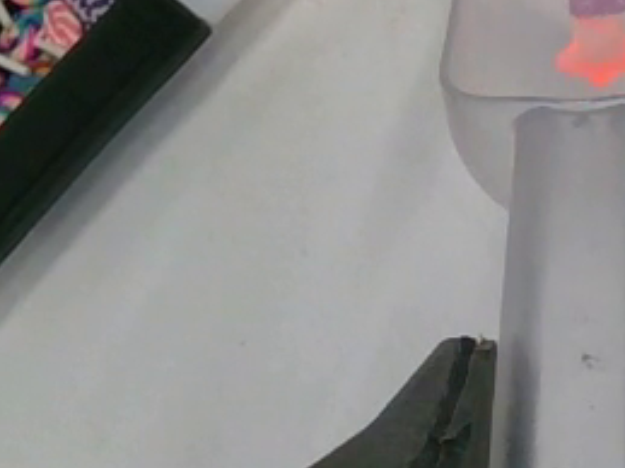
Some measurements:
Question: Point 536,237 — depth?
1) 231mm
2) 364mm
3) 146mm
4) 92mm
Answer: 3) 146mm

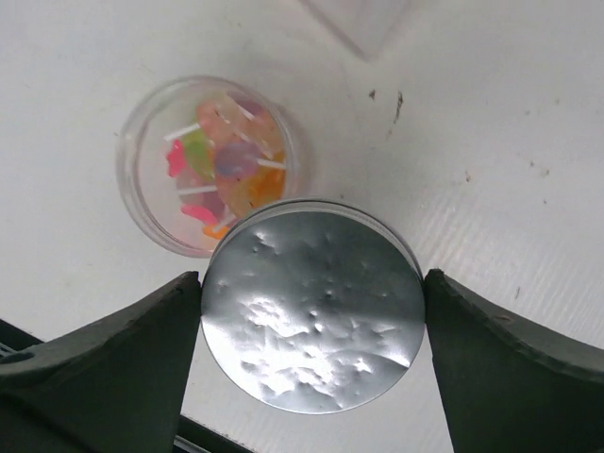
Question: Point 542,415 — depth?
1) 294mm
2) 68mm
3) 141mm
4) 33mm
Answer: 2) 68mm

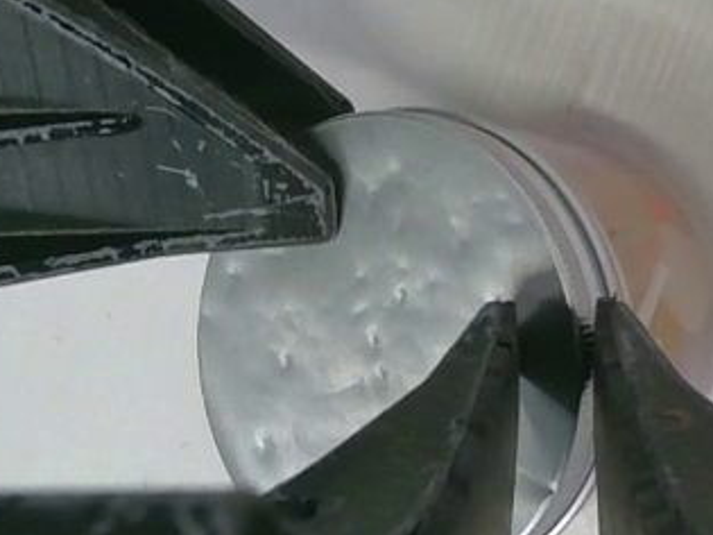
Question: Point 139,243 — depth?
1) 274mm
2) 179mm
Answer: 2) 179mm

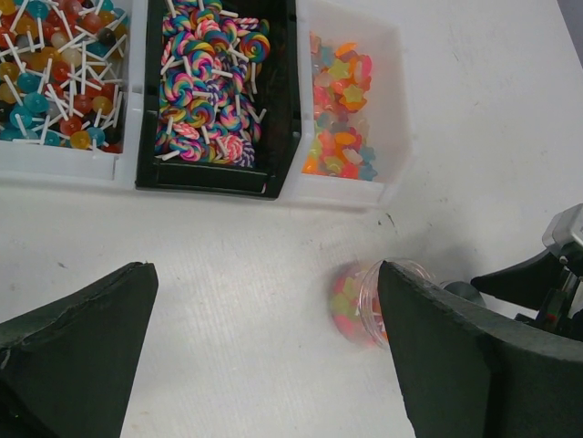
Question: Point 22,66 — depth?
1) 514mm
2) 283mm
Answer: 2) 283mm

